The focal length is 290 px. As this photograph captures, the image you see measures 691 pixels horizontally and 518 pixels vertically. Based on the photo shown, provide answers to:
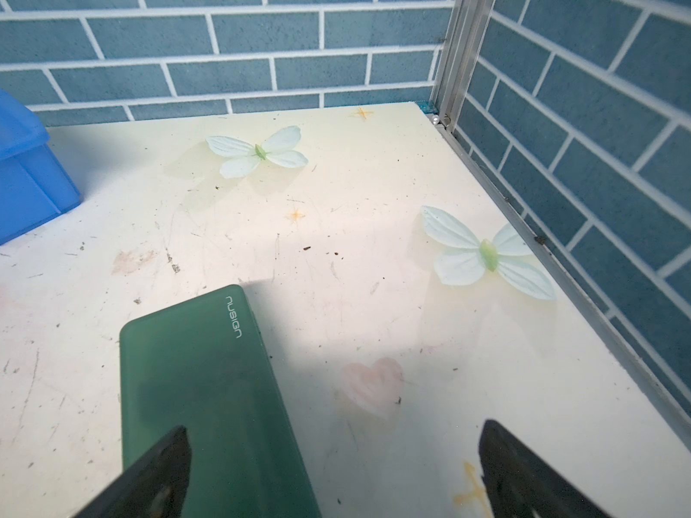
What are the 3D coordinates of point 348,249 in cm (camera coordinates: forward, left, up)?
(24.0, -0.2, 0.7)

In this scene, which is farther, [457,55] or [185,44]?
[457,55]

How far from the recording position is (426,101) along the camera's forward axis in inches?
18.03

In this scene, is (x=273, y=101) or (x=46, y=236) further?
(x=273, y=101)

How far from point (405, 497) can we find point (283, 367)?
88mm

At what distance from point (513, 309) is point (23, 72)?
0.54 metres

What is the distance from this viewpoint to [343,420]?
0.16 meters

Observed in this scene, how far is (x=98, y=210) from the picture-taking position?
0.799 feet

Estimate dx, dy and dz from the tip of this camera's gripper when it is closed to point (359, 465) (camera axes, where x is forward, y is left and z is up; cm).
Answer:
(5.5, -0.9, -4.7)

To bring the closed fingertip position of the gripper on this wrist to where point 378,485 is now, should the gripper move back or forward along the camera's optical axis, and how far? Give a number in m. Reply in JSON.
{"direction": "forward", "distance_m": 0.051}

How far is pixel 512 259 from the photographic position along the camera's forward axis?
9.95 inches

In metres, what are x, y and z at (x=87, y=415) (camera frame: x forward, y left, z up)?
(0.147, 0.143, -0.080)

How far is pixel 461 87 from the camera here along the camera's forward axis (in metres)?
0.43

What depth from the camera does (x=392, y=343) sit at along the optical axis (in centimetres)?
19.3

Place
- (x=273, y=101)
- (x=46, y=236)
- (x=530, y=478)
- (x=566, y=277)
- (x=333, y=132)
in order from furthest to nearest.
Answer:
(x=273, y=101)
(x=333, y=132)
(x=566, y=277)
(x=46, y=236)
(x=530, y=478)

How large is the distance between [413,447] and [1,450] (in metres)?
0.21

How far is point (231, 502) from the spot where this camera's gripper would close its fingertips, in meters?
0.06

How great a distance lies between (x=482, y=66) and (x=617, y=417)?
0.39 m

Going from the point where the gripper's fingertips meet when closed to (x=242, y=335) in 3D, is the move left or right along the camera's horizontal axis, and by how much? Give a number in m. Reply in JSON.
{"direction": "left", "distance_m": 0.055}

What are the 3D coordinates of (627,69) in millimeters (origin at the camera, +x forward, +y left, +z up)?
(247, -219, 138)

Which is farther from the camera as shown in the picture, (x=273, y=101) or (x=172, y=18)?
(x=273, y=101)

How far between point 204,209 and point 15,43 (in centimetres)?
28.4

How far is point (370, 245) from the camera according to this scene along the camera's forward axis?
0.805 ft

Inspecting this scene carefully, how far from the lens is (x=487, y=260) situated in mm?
249

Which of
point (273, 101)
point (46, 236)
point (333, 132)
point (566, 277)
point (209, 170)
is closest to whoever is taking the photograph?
point (46, 236)

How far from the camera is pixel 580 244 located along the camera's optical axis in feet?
1.01

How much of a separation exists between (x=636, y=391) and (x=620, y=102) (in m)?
0.21
